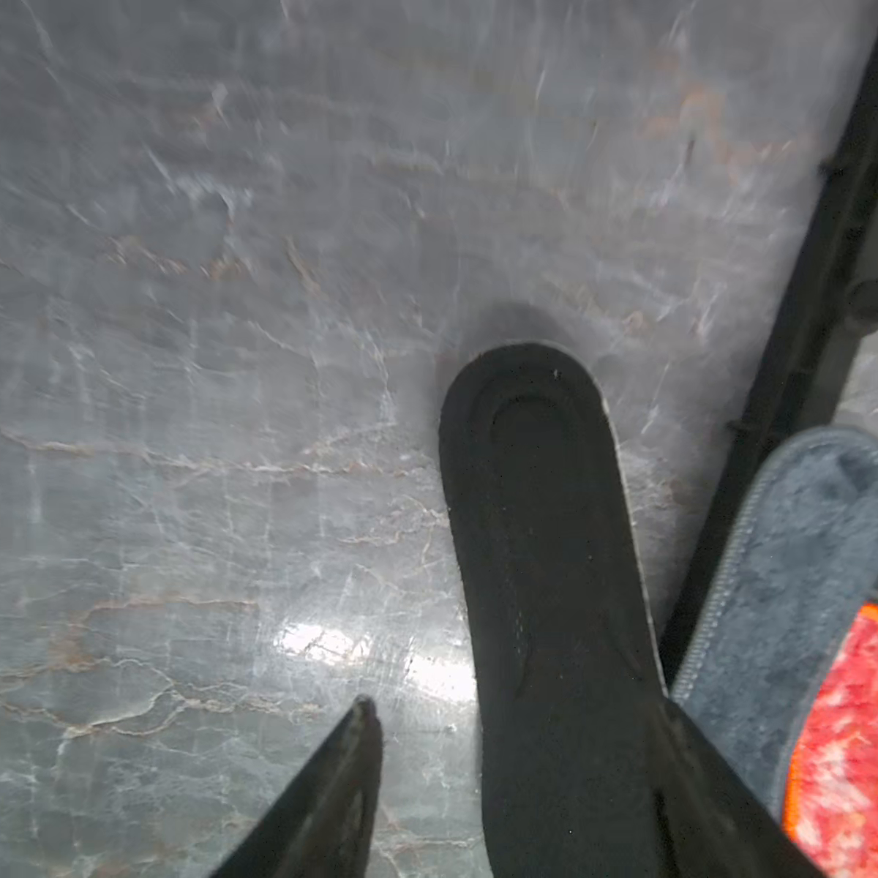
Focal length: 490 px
**Question:** What side-to-side motion aligns the claw with the black insole at <533, 483> (millimeters)?
**Answer:** Something like 8 mm right.

**Question:** Which direction, left or right, aligns the end effector with the pegged grey insole at <820, 513>?
**Answer:** Right, that's it.

**Question:** In this picture, how far from the camera is the pegged grey insole at <820, 513> (millimeters)?
**Answer:** It's about 170 mm away.

**Question:** Would the hand remain short of the black insole at <533, 483> following a 200 mm forward move along its axis?
**Answer:** no

